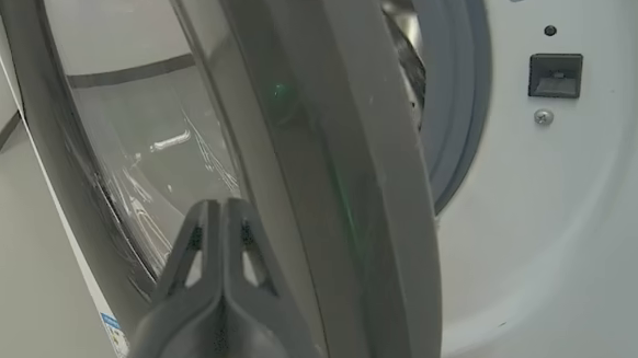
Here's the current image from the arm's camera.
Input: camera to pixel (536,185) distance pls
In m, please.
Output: 0.293
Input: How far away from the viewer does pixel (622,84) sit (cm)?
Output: 24.5
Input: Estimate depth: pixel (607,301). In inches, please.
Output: 11.4
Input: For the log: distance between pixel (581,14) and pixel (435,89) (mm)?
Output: 71
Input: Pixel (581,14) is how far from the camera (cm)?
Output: 24.2
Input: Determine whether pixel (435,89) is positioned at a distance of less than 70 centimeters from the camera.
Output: Yes
